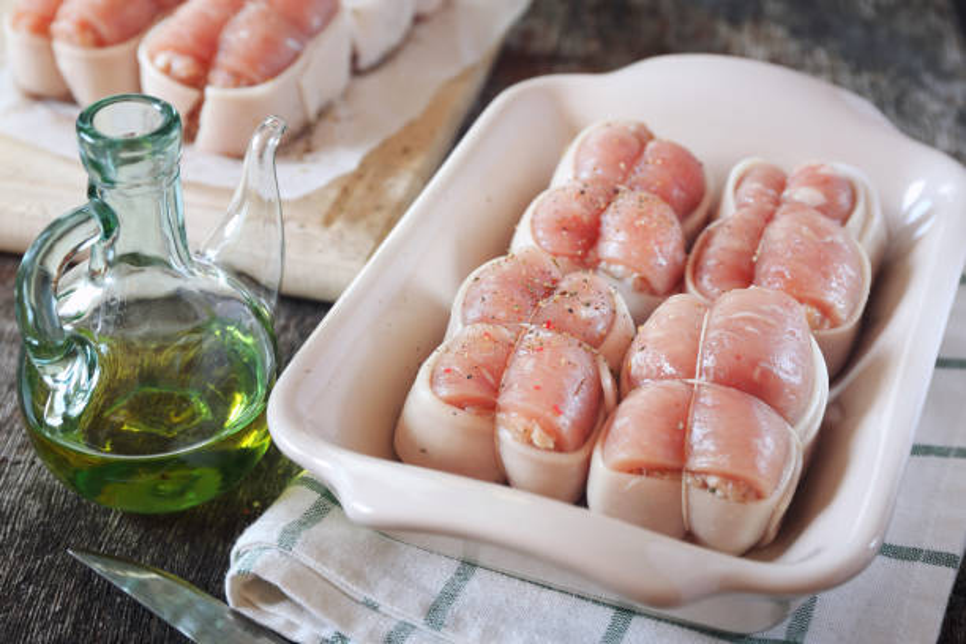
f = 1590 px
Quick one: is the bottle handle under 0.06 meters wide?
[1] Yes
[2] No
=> [1]
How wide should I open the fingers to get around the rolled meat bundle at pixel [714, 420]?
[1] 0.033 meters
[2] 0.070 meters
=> [2]
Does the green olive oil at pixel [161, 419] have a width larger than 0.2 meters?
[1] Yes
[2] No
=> [2]
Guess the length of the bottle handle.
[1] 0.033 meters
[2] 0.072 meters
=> [2]
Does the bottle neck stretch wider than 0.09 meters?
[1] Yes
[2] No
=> [2]
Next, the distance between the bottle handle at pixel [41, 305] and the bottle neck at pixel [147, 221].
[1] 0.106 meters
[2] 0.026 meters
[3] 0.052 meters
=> [3]
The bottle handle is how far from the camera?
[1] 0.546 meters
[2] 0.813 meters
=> [1]
